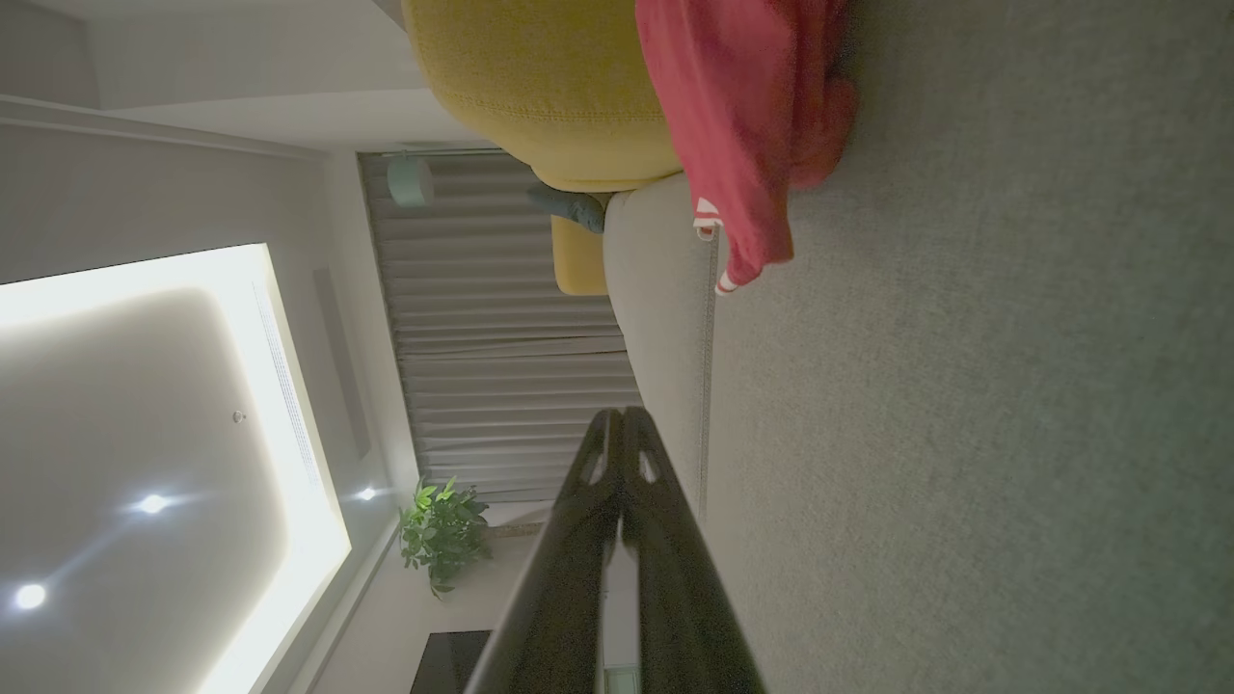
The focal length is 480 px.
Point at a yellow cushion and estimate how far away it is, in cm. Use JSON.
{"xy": [576, 244], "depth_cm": 281.1}
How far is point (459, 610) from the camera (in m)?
3.240
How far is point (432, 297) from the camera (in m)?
3.878
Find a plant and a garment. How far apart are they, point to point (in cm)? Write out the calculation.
Plant: pixel (443, 543), depth ≈ 348.6 cm
Garment: pixel (738, 54), depth ≈ 16.0 cm
Difference across the image ≈ 183.4 cm
Depth difference = 348.6 − 16.0 = 332.6 cm
Total distance = √(difference across the image² + depth difference²) = √(183.4² + 332.6²) = 379.8 cm
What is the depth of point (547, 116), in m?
0.498
